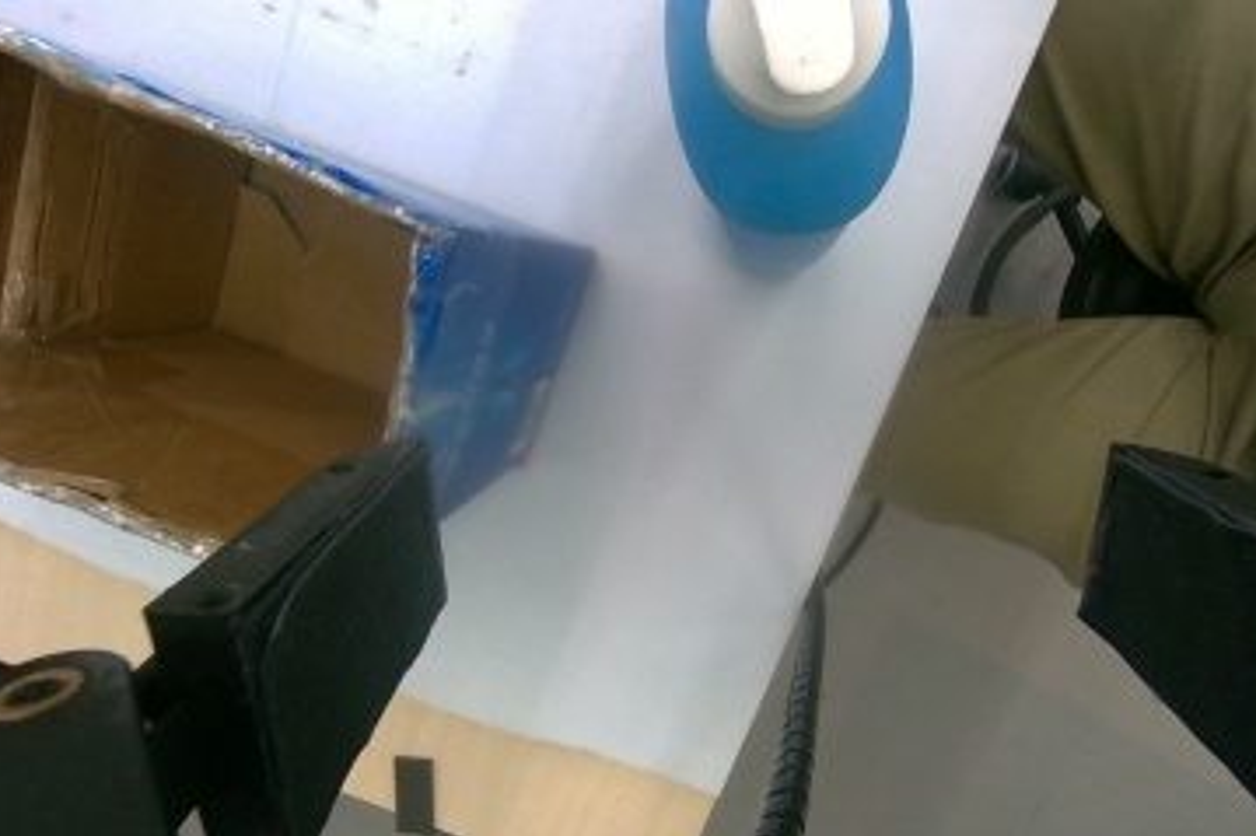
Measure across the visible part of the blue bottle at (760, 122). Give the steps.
Actual size ≈ 4.8 cm
Endpoints: (676, 122), (904, 122)
Apparent size = 904 - 676 = 228 px
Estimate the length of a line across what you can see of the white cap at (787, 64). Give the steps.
Actual size ≈ 2.9 cm
Endpoints: (715, 64), (876, 64)
Apparent size = 876 - 715 = 161 px
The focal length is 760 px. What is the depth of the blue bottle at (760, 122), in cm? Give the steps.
Depth = focal length × actual size / apparent size = 760 × 4.8 / 228 = 16.0 cm
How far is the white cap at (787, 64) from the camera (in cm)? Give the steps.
Depth = focal length × actual size / apparent size = 760 × 2.9 / 161 = 13.7 cm
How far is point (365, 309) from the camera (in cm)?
33.7
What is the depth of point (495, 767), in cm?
38.7
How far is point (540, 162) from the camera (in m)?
0.325
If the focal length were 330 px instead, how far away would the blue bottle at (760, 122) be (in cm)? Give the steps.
Depth = focal length × actual size / apparent size = 330 × 4.8 / 228 = 6.9 cm
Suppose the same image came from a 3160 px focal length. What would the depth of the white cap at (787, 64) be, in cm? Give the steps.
Depth = focal length × actual size / apparent size = 3160 × 2.9 / 161 = 56.9 cm
